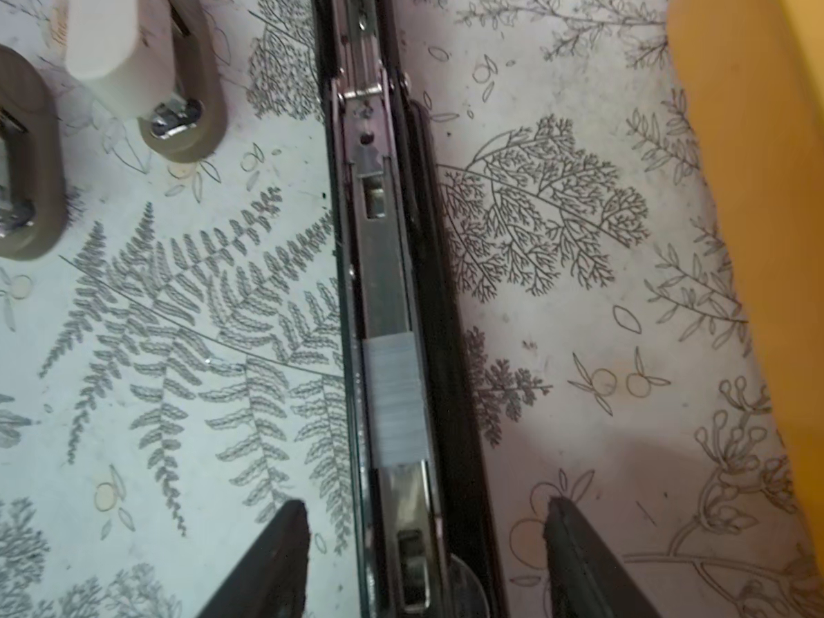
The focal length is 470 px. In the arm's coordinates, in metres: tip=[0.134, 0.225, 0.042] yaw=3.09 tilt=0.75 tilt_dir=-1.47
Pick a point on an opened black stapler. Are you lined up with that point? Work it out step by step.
Opened black stapler: at (382, 204)
Going straight down, the gripper lands at: (424, 525)
Error right in the image ~ -0.010 m
Error up in the image ~ 0.068 m
Image right, in the arm's axes = (cos(yaw), sin(yaw)) = (cos(3.09), sin(3.09)) = (-0.999, 0.052)
Image up, in the arm's axes = (-sin(yaw), cos(yaw)) = (-0.052, -0.999)
Move = error right * image right + error up * image up = -0.010 * (-0.999, 0.052) + 0.068 * (-0.052, -0.999) = (0.006, -0.068) m
Target = tip + move = (0.134, 0.225) + (0.006, -0.068) = (0.140, 0.157) m
Length of the move = sqrt(0.006**2 + (-0.068)**2) = 0.068 m
Lined up (within 0.02 m)? 0.068 >= 0.02, so no
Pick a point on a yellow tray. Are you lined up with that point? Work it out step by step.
Yellow tray: at (778, 289)
Going straight down, the gripper lands at: (424, 525)
Error right in the image ~ 0.078 m
Error up in the image ~ 0.045 m
Image right, in the arm's axes = (cos(yaw), sin(yaw)) = (cos(3.09), sin(3.09)) = (-0.999, 0.052)
Image up, in the arm's axes = (-sin(yaw), cos(yaw)) = (-0.052, -0.999)
Move = error right * image right + error up * image up = 0.078 * (-0.999, 0.052) + 0.045 * (-0.052, -0.999) = (-0.080, -0.041) m
Target = tip + move = (0.134, 0.225) + (-0.080, -0.041) = (0.054, 0.184) m
Length of the move = sqrt((-0.080)**2 + (-0.041)**2) = 0.090 m
Lined up (within 0.02 m)? 0.090 >= 0.02, so no
